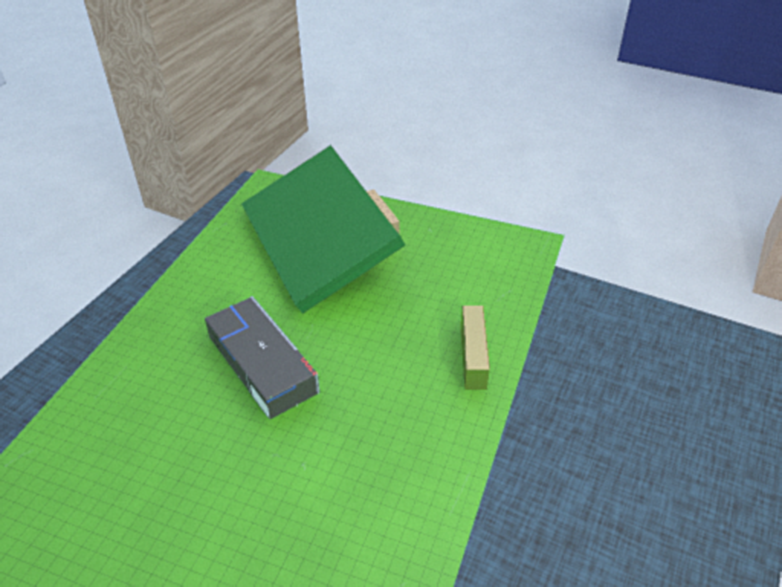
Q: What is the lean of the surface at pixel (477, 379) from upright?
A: About 0 deg
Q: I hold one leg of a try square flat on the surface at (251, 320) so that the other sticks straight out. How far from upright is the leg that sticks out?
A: About 0 deg
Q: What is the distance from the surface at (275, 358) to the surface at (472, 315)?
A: About 6 inches
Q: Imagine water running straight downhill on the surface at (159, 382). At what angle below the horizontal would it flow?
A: About 0 deg
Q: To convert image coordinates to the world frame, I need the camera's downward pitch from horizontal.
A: About 43 deg
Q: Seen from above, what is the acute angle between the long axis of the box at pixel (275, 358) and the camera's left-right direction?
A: About 54 deg
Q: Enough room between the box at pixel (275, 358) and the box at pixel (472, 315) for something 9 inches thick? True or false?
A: False
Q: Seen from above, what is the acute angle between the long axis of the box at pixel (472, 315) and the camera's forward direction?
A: About 1 deg
